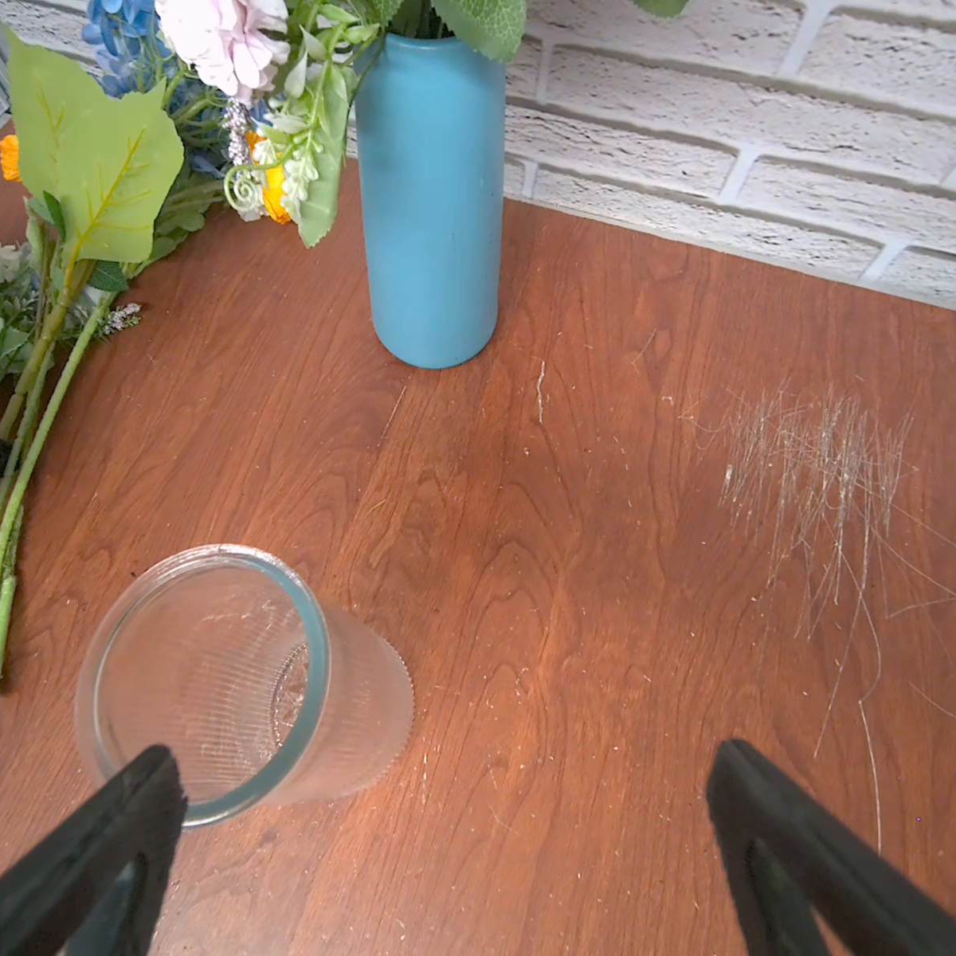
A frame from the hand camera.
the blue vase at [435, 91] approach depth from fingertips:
9.1 in
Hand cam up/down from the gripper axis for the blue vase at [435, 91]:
up
